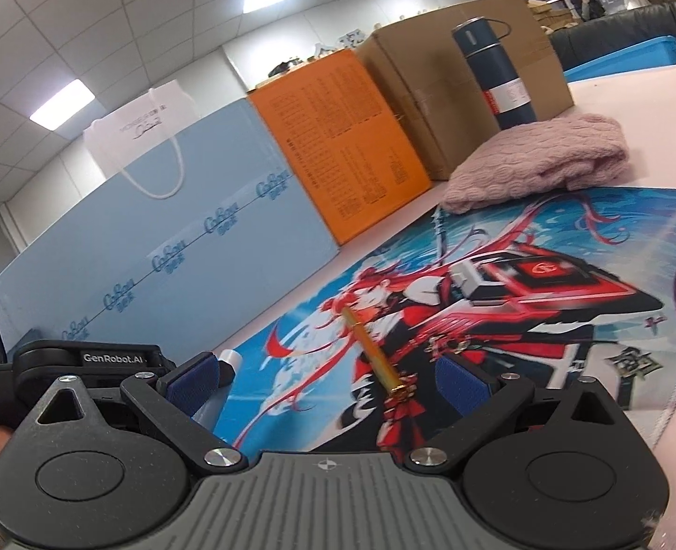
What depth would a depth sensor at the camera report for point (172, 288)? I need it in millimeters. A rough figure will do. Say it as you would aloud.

Four hundred twenty-eight millimetres

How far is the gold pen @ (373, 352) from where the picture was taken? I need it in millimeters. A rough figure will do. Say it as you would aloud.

Two hundred fifty-two millimetres

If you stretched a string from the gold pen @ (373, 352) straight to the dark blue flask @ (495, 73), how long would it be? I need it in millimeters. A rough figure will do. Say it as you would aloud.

Four hundred twenty-five millimetres

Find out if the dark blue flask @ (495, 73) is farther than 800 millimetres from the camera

No

